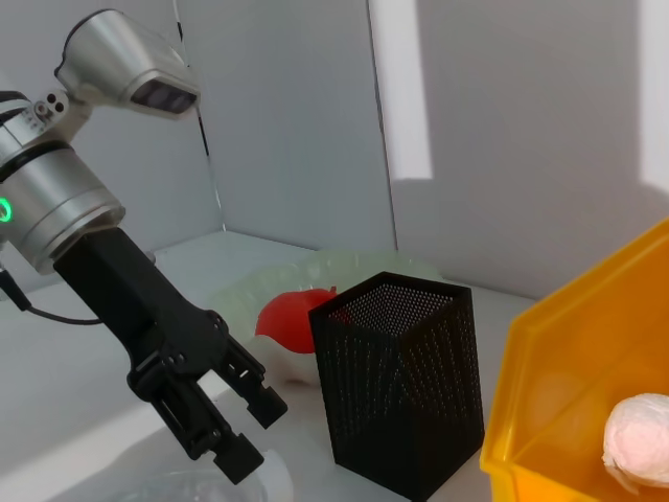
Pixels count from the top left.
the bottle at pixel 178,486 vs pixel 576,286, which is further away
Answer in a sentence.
Out of the bottle at pixel 178,486 and pixel 576,286, the one further from the camera is the bottle at pixel 178,486.
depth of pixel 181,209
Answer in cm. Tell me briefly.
The camera sees pixel 181,209 at a depth of 100.0 cm.
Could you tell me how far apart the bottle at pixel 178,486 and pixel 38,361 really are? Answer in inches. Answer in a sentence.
The 3D distance between the bottle at pixel 178,486 and pixel 38,361 comes to 12.2 in.
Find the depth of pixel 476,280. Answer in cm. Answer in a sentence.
Seen from the camera, pixel 476,280 lies at a depth of 66.4 cm.
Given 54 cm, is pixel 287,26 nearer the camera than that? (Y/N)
N
